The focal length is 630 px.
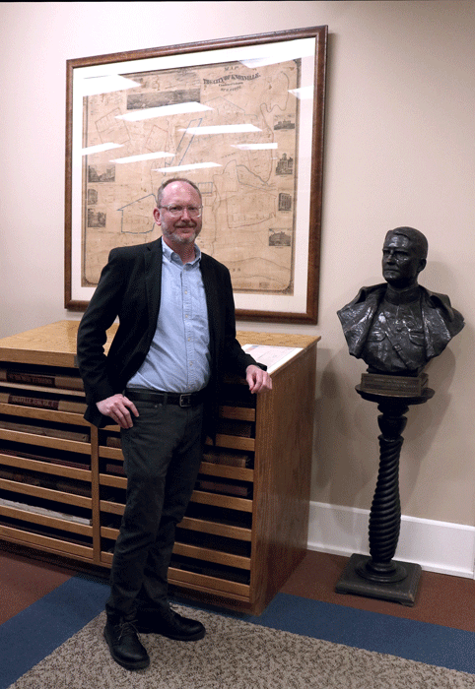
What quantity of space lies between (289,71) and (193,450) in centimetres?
179

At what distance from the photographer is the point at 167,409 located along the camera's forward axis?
2.20 meters

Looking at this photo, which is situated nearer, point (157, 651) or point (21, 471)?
point (157, 651)

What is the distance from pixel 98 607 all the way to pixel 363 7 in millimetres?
2807

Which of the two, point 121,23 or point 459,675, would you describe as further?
point 121,23

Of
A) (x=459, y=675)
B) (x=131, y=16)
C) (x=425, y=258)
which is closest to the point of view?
(x=459, y=675)

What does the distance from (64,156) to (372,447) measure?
225 centimetres

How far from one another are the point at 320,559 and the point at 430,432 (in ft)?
2.65

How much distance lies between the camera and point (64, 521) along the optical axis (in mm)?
2758

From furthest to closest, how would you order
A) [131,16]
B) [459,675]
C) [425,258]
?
[131,16] > [425,258] > [459,675]

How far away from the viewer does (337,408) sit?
3045mm

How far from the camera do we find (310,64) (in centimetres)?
285

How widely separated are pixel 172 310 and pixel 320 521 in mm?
1484

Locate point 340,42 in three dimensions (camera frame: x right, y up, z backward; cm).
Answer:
(47, 137, -284)

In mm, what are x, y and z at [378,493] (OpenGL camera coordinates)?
(616, -650, -2729)

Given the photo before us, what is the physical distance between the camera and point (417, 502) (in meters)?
2.95

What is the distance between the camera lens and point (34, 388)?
2781 mm

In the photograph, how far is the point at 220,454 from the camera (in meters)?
2.46

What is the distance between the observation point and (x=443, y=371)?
2.83 meters

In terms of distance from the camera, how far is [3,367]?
2.86m

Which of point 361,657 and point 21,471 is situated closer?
point 361,657

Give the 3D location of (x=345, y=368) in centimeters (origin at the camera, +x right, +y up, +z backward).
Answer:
(52, -12, -300)

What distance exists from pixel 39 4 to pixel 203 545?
2979 mm
